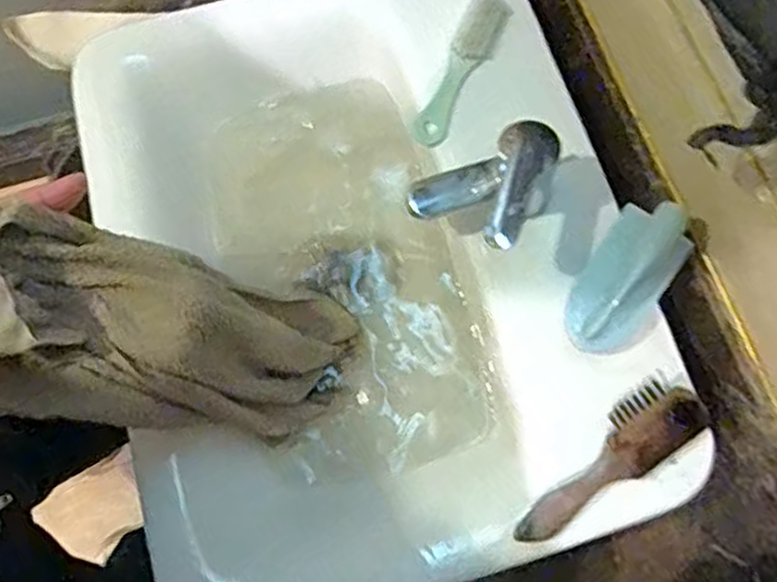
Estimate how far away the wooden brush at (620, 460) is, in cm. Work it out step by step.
Opposite edges: (513, 535), (694, 394)
Real span across the view ~ 17.3 cm
Apparent span = sqrt((694 - 513)**2 + (535 - 394)**2) = 229 px
Focal length ~ 720 px
Distance from the camera = focal length * real span / apparent span = 720 * 17.3 / 229 = 54.4 cm
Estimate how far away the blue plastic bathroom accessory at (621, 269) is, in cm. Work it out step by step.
Opposite edges: (671, 202), (584, 352)
Real span across the view ~ 13.6 cm
Apparent span = sqrt((671 - 584)**2 + (352 - 202)**2) = 173 px
Distance from the camera = focal length * real span / apparent span = 720 * 13.6 / 173 = 56.6 cm
